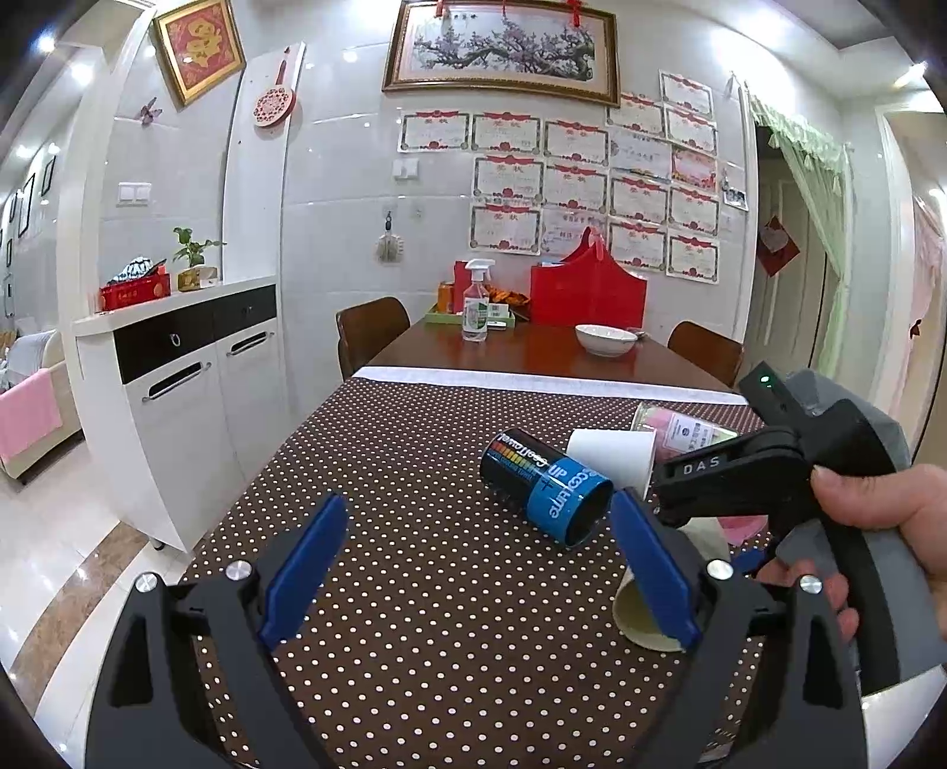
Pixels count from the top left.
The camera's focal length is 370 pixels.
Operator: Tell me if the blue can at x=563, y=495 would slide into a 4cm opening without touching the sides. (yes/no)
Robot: no
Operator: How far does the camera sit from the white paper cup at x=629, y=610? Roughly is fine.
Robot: 20cm
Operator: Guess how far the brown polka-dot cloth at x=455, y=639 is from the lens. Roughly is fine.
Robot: 20cm
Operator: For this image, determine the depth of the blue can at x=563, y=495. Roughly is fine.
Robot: 27cm
